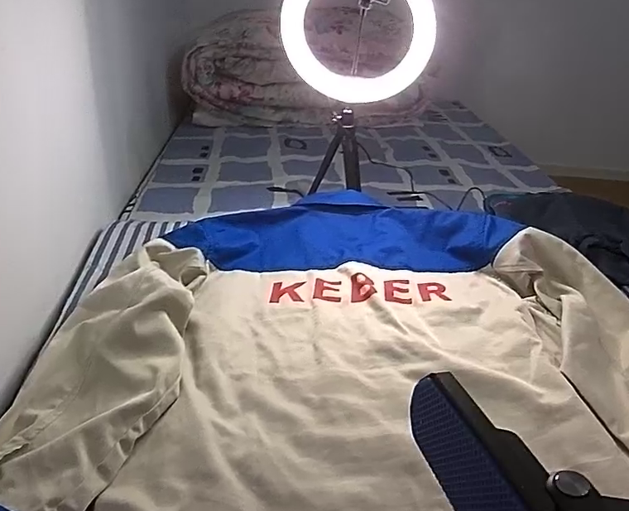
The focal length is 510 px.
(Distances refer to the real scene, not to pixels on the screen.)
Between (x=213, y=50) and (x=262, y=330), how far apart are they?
1.03 m

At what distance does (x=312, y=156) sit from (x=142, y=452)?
96.1 cm

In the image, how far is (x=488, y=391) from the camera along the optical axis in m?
0.57

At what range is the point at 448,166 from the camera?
1.34 m

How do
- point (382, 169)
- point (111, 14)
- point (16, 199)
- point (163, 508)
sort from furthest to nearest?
point (382, 169), point (111, 14), point (16, 199), point (163, 508)

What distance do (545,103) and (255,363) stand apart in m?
2.00

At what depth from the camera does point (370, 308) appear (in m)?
0.72

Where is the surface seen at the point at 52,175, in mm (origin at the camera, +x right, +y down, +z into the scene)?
(-373, -115, 660)

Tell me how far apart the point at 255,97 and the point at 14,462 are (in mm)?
1264

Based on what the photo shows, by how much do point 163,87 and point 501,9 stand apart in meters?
1.42

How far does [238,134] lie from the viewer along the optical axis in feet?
4.77

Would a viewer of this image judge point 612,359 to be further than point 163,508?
Yes

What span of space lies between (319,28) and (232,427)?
27.19 inches

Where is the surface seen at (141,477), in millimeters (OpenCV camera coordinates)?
(-158, 219, 443)

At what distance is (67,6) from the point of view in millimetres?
669

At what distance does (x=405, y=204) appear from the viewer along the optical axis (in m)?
1.11

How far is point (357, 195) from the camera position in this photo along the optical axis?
958 mm

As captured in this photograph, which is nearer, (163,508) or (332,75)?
(163,508)

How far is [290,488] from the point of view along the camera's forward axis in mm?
455

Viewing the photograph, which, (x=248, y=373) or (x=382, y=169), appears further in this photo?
(x=382, y=169)

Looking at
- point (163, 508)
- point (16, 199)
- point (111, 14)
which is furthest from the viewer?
point (111, 14)

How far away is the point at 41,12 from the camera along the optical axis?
586 millimetres

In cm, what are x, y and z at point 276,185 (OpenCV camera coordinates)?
(-8.2, -15.7, 113.3)
